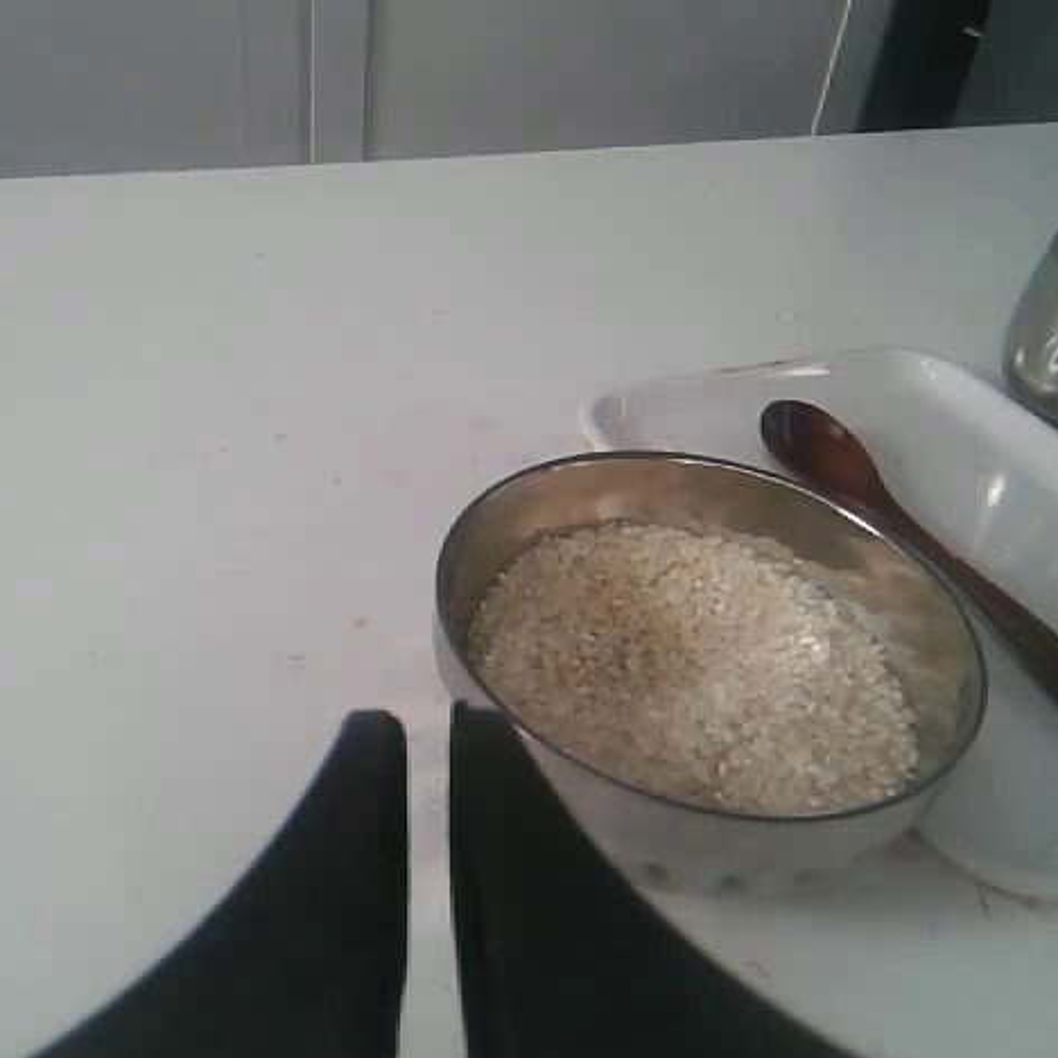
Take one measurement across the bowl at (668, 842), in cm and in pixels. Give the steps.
Physical span ~ 16.5 cm
Edge pixels: (535, 466), (891, 839)
Span in the image = sqrt((891 - 535)**2 + (839 - 466)**2) = 516 px
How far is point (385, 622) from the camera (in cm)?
41.6
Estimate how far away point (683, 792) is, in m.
0.340
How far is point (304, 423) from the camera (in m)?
0.517
